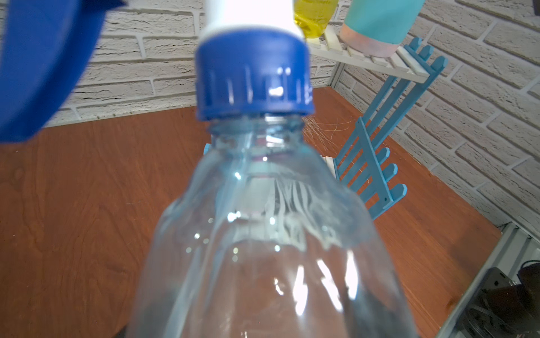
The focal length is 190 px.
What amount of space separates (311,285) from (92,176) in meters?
0.482

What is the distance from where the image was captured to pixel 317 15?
22.6 centimetres

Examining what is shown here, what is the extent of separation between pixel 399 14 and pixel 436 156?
566 mm

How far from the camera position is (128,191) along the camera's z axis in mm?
372

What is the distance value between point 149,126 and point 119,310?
0.374 metres

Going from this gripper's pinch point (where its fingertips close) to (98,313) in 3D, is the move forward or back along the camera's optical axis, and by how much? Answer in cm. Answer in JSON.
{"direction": "forward", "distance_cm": 16.7}

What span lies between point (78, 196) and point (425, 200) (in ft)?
2.590

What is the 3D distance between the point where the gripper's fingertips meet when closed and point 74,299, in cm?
34.0

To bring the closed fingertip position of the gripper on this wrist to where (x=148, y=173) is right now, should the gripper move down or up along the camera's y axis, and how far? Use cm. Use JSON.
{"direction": "up", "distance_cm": 5.3}

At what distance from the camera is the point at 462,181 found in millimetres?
570

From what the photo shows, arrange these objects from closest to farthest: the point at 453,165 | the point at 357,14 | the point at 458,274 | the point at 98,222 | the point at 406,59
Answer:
the point at 357,14
the point at 406,59
the point at 98,222
the point at 458,274
the point at 453,165

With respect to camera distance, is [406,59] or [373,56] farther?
[406,59]

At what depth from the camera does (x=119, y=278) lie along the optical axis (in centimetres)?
29.0

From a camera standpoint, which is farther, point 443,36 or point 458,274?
point 443,36

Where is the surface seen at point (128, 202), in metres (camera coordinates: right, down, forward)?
(-0.260, 0.049, 0.360)

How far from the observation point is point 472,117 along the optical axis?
1.692 feet

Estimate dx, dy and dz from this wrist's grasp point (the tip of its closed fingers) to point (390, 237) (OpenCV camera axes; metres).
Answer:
(0.276, 0.080, 0.324)

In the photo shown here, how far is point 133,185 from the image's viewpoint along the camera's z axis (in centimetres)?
38.2

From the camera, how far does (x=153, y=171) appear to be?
0.409m

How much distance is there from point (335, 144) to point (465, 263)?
388 mm

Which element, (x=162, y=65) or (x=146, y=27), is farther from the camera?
(x=162, y=65)

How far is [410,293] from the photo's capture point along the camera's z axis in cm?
35.5

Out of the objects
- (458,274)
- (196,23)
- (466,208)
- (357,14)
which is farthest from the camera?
(466,208)

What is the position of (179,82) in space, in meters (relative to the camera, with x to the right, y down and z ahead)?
(-0.246, -0.247, 0.542)

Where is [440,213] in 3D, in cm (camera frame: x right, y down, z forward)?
(45.4, 9.4, 49.1)

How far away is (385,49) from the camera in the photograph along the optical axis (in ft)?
0.805

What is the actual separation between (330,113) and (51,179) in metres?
0.737
